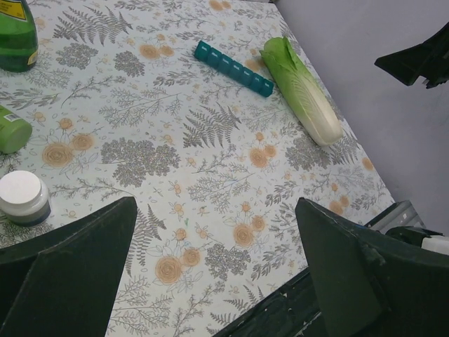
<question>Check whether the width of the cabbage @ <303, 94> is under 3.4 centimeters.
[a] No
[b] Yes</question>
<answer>[a] No</answer>
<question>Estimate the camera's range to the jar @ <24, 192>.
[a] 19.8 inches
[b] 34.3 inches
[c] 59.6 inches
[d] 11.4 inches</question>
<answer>[d] 11.4 inches</answer>
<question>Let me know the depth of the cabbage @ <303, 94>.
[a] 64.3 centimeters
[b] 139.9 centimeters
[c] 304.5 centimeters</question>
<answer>[a] 64.3 centimeters</answer>
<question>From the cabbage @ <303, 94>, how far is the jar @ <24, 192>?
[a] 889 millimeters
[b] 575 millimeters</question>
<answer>[b] 575 millimeters</answer>
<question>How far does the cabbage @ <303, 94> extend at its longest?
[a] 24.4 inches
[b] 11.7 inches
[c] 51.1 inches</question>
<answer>[b] 11.7 inches</answer>
